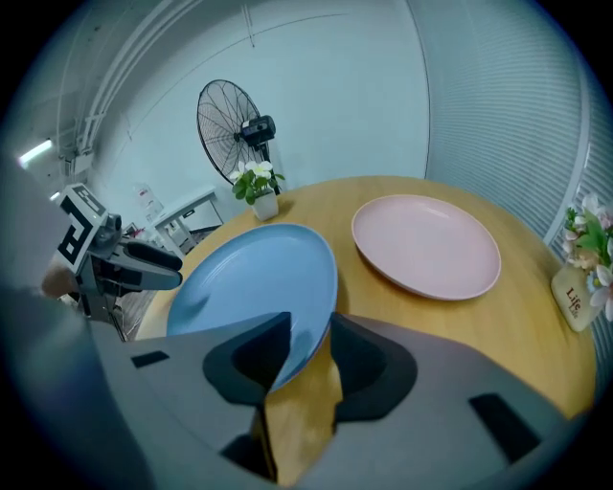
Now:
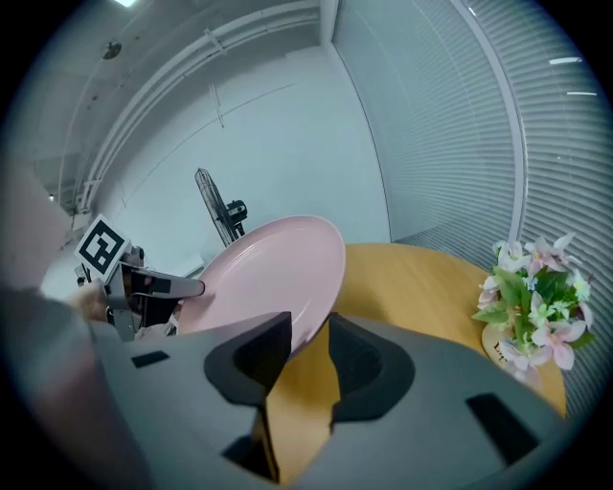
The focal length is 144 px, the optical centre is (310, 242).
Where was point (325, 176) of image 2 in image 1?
[367, 113]
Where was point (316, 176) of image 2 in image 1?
[357, 111]
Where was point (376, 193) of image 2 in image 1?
[419, 147]
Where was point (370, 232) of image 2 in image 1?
hidden
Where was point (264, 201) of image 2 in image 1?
[291, 129]
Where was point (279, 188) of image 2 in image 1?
[311, 116]
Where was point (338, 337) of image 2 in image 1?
on the gripper
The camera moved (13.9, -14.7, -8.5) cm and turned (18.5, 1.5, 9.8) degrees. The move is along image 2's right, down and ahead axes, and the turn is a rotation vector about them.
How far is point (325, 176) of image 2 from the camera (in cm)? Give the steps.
In image 1: (367, 113)
Lens distortion: too large to triangulate
Depth ≈ 128.6 cm
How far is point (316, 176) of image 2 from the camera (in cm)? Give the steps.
In image 1: (357, 111)
Lens distortion: too large to triangulate
Depth ≈ 130.2 cm
